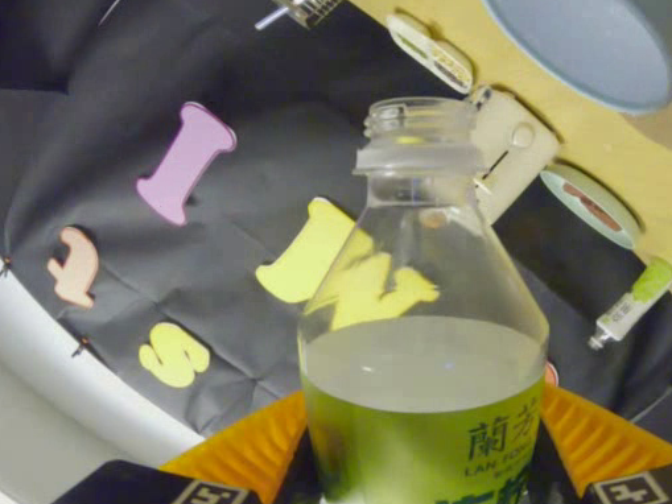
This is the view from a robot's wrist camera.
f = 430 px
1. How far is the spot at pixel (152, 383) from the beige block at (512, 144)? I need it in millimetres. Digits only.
1305
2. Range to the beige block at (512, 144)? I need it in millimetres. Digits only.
483
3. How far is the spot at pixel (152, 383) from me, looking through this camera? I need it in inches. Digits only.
48.9
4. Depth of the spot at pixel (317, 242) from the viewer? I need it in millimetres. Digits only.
960
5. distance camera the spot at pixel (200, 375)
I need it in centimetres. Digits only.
120.5
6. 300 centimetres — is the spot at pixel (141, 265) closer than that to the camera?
Yes
